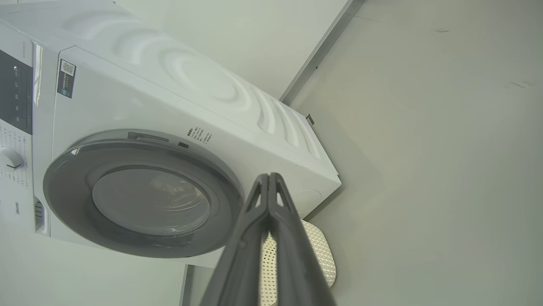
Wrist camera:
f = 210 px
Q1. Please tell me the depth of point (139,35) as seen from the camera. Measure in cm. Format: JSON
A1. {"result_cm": 43.8}

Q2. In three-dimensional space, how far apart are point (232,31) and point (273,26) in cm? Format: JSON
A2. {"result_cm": 17.2}

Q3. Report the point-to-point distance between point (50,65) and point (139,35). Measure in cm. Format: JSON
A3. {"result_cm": 19.5}

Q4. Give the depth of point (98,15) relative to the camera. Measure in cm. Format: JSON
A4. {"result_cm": 40.1}

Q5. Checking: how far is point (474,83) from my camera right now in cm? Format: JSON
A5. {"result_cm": 39.8}

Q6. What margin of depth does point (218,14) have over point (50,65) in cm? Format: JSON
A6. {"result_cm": 52.3}

